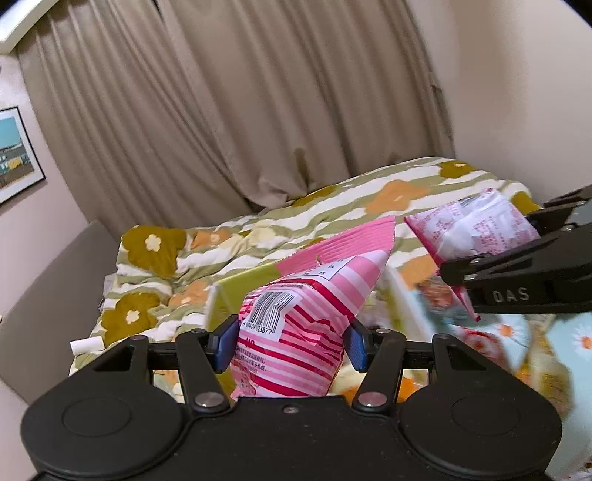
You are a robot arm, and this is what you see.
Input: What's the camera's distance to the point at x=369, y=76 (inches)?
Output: Depth: 45.7 in.
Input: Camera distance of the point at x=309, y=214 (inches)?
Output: I'd say 46.5 in.
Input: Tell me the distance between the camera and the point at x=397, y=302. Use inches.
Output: About 12.1 in.
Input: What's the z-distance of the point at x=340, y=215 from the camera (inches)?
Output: Approximately 43.8 in.
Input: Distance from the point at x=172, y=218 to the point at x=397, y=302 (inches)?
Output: 56.8 in or so.
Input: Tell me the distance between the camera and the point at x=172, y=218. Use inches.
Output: About 57.9 in from the camera.
